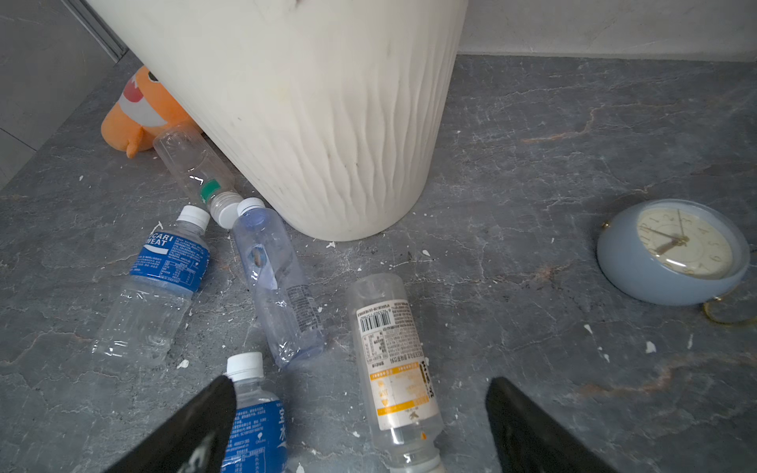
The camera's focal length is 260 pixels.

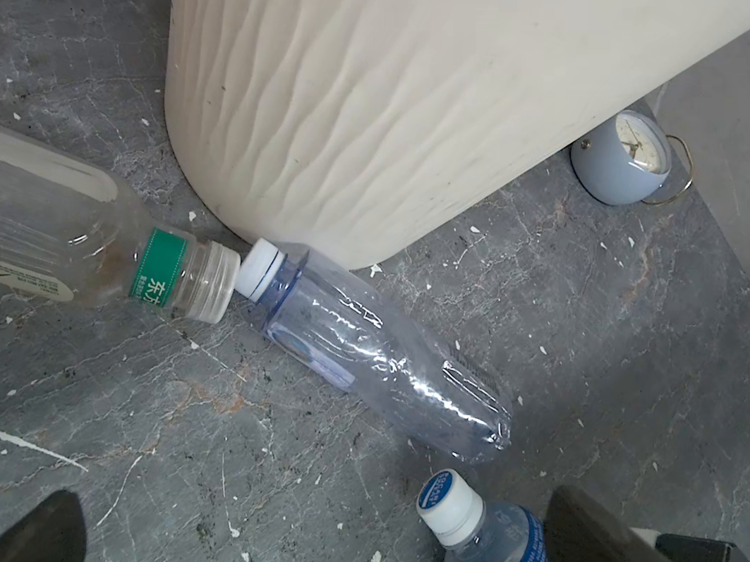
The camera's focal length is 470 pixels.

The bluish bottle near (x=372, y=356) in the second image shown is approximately 5.3 cm in width.
